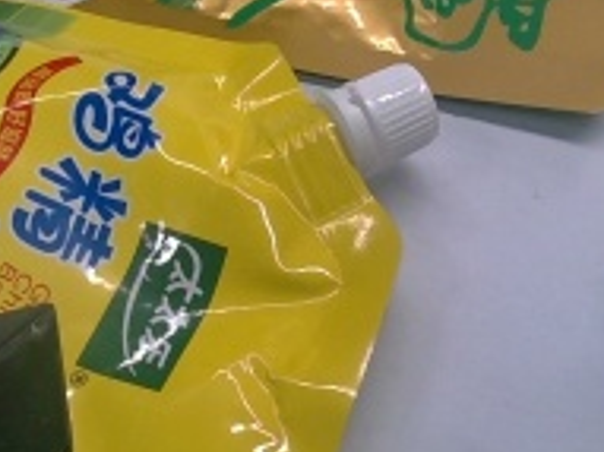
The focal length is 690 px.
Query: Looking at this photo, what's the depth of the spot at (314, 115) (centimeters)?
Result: 15.7 centimeters, roughly.
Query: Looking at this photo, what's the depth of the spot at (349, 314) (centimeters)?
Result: 13.7 centimeters, roughly.
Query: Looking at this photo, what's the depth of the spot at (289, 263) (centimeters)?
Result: 14.1 centimeters, roughly.
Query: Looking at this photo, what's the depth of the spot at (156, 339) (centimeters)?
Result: 13.4 centimeters, roughly.
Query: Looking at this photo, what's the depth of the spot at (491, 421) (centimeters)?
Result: 13.6 centimeters, roughly.
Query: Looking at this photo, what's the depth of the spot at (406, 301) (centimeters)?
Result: 15.3 centimeters, roughly.
